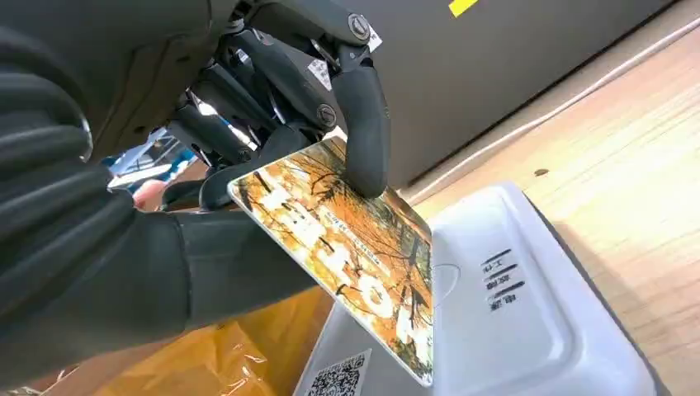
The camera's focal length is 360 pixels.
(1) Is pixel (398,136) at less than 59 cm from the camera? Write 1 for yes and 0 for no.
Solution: 1
